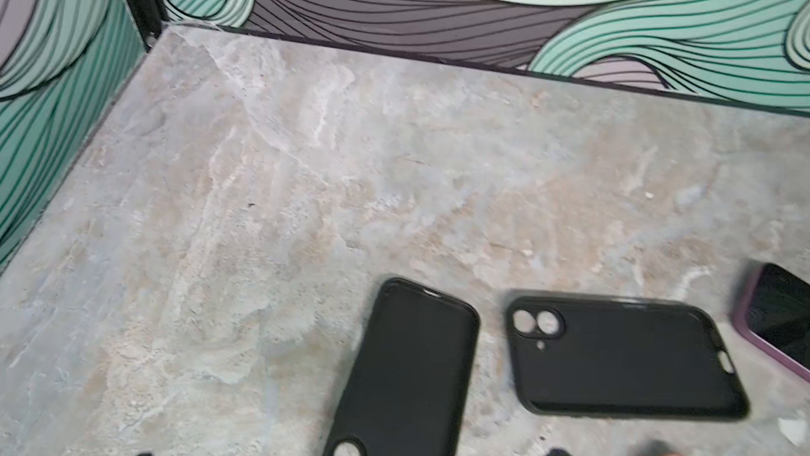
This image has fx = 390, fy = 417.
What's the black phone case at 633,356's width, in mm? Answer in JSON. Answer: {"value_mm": 80}
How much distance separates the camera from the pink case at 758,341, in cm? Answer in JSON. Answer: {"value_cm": 27.9}
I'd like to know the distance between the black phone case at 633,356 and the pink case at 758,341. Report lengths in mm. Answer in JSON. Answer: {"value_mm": 93}
